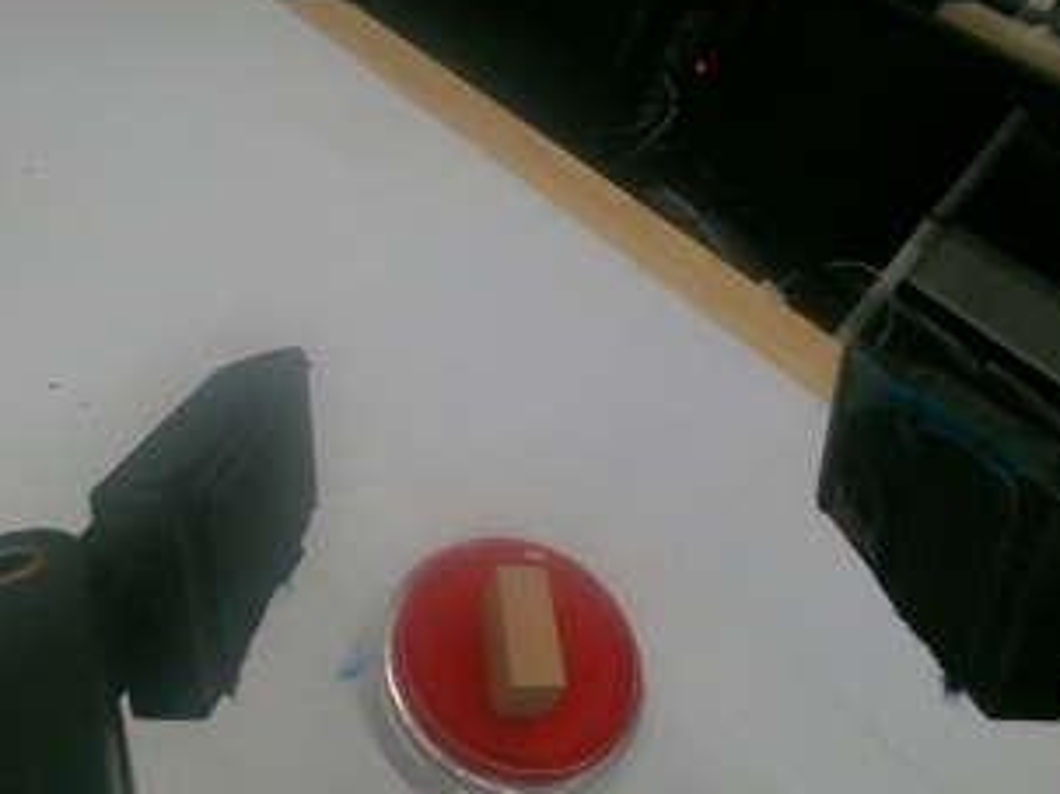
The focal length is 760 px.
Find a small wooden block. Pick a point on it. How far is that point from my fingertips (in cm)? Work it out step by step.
Where the fingertips would meet: at (569, 418), depth ≈ 11.2 cm
Small wooden block: at (523, 641), depth ≈ 20.3 cm
Ahead = object depth - fingertip depth = 20.3 - 11.2 = 9.1 cm
Right of the fingertips ≈ -0.5 cm
Down from the fingertips ≈ 6.5 cm
Distance = √(ahead² + right² + down²) = √(9.1² + (-0.5)² + 6.5²) = 11.2 cm
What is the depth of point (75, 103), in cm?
38.3
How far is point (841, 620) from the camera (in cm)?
28.9
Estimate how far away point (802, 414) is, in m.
0.377
